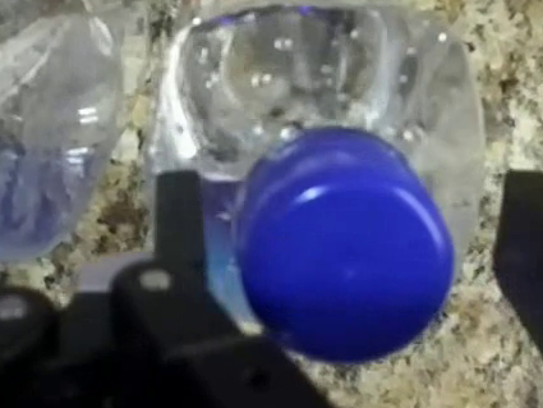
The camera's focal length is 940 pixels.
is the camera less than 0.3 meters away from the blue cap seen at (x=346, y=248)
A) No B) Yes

B

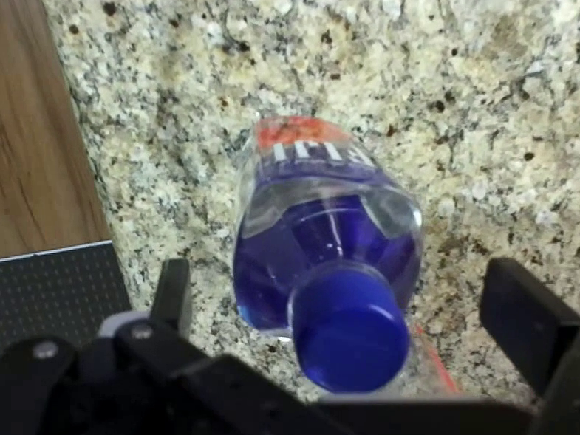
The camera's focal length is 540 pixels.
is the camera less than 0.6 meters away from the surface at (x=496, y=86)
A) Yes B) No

A

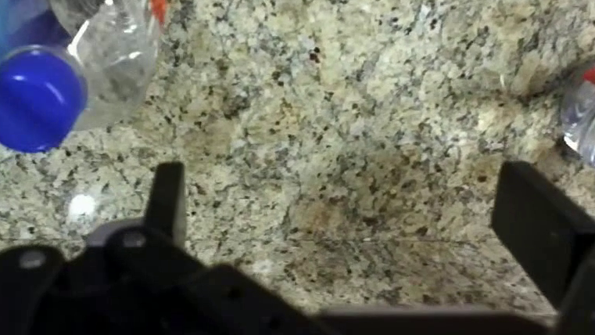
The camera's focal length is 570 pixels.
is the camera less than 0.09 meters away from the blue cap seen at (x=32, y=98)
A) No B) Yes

A

